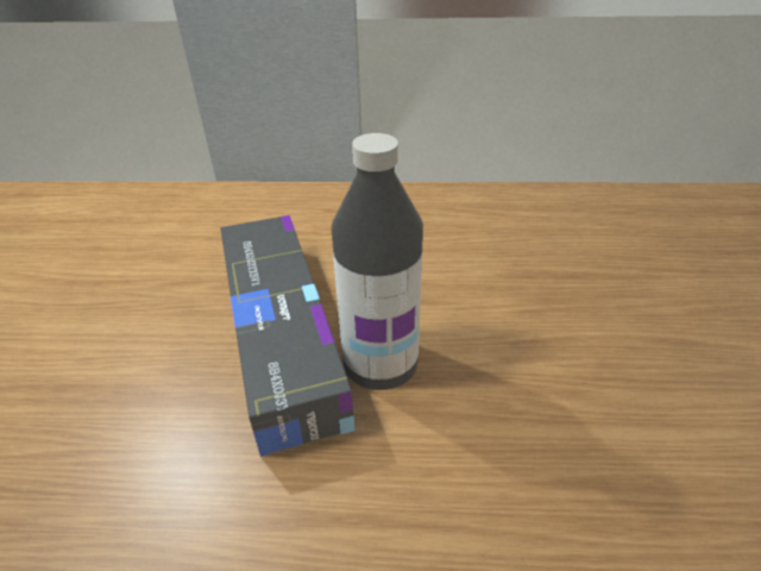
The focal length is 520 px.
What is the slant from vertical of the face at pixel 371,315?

0 deg

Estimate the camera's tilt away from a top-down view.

50 deg

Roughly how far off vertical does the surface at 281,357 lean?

90 deg

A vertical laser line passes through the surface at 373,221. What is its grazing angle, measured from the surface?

27 deg

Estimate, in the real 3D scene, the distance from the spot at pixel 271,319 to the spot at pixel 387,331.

0.107 metres

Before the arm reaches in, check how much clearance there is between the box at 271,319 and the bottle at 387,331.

0.009 metres

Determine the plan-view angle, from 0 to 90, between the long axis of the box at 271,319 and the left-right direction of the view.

72 deg

